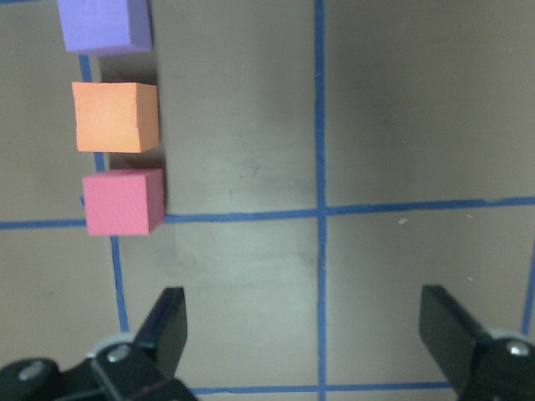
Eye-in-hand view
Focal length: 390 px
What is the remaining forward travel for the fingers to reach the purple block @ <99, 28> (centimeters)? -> 19.8 centimeters
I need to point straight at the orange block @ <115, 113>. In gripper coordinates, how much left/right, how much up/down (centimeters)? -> 15.8 centimeters left, 7.4 centimeters up
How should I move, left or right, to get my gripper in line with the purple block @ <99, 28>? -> left
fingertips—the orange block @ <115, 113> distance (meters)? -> 0.270 meters
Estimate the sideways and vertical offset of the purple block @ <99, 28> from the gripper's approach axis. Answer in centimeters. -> 16.3 centimeters left, 14.4 centimeters up
